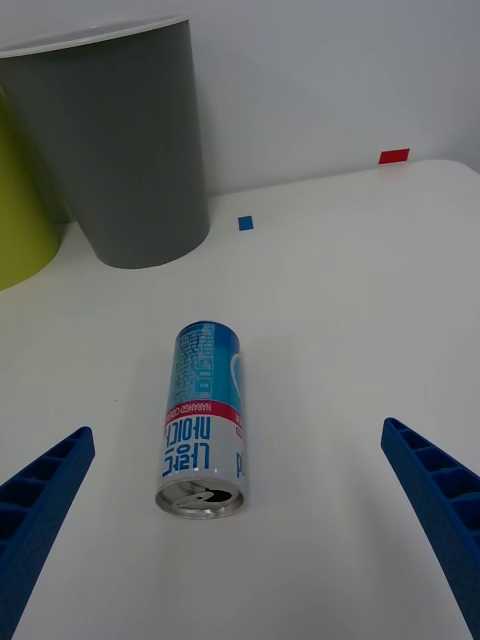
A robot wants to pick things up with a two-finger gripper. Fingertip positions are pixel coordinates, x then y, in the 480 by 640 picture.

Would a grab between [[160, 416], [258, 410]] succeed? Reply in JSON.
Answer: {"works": true}

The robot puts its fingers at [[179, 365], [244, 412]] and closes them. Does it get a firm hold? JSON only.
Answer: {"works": false, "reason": "too_narrow"}

